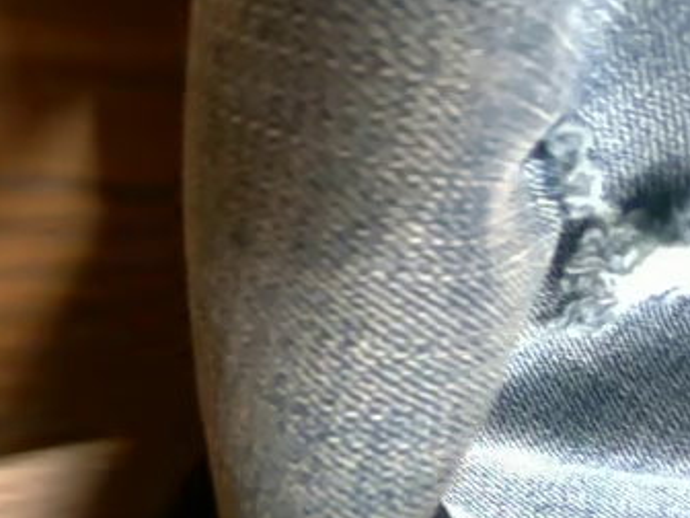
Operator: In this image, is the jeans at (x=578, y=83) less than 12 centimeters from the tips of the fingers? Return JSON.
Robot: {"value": true}
